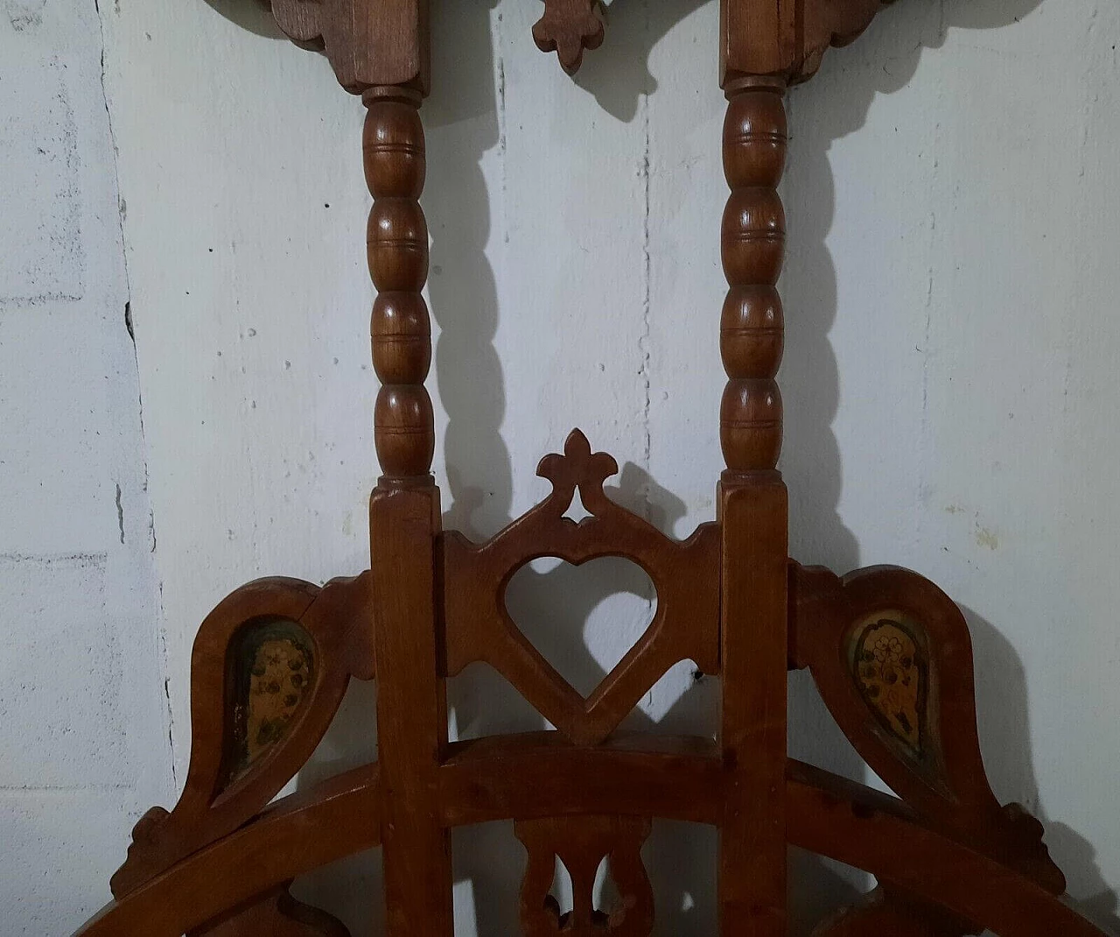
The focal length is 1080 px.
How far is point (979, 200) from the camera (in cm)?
85.1
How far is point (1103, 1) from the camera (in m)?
0.83
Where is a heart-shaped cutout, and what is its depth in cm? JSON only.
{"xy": [581, 613], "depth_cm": 89.4}
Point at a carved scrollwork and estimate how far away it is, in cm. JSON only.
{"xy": [256, 708], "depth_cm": 84.3}
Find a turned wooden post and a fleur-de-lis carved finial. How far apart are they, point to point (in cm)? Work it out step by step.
Turned wooden post: pixel (399, 283), depth ≈ 78.0 cm
Fleur-de-lis carved finial: pixel (578, 473), depth ≈ 80.7 cm
Offset across the image ≈ 19.0 cm
Depth offset = 80.7 - 78.0 = 2.7 cm
Total distance = √(offset across the image² + depth offset²) = √(19.0² + 2.7²) = 19.2 cm
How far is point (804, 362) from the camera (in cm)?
86.8
